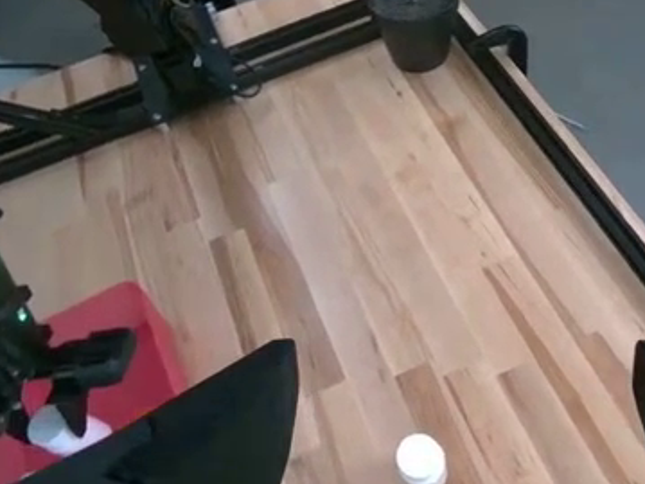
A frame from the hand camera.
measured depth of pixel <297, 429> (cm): 57.2
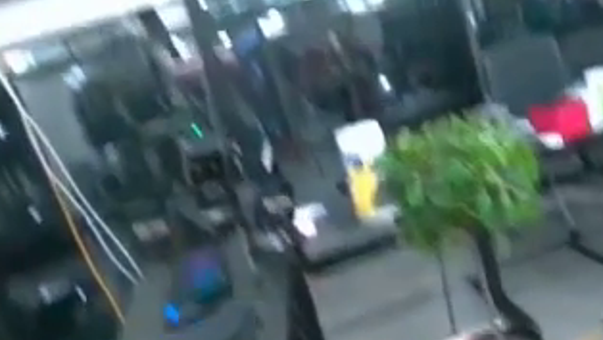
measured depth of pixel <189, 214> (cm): 68.0
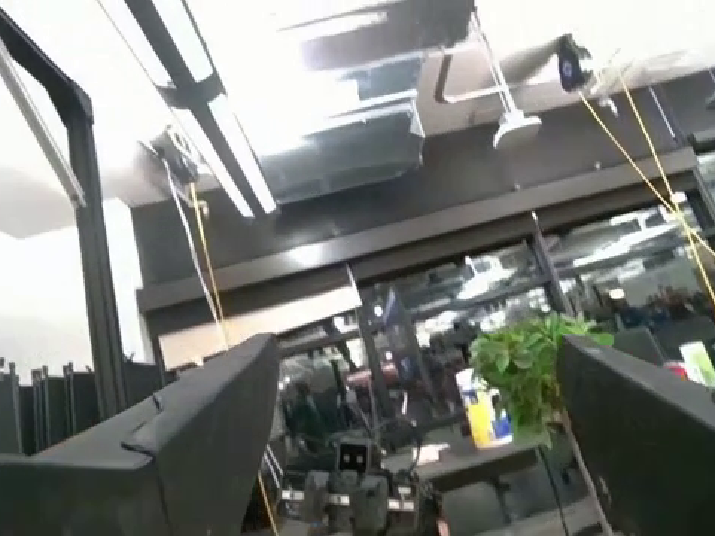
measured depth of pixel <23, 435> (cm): 225.2
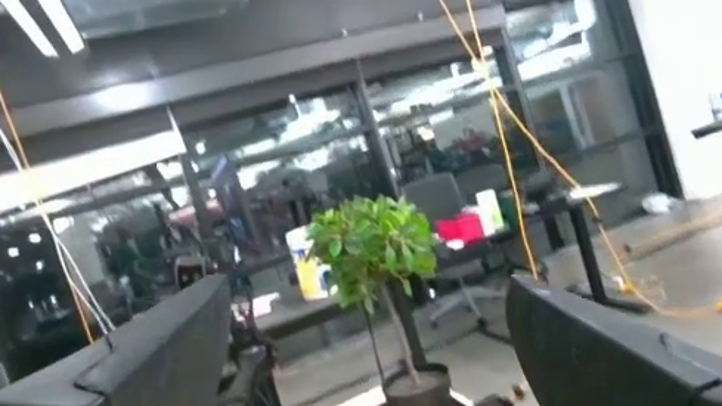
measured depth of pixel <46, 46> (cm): 218.9
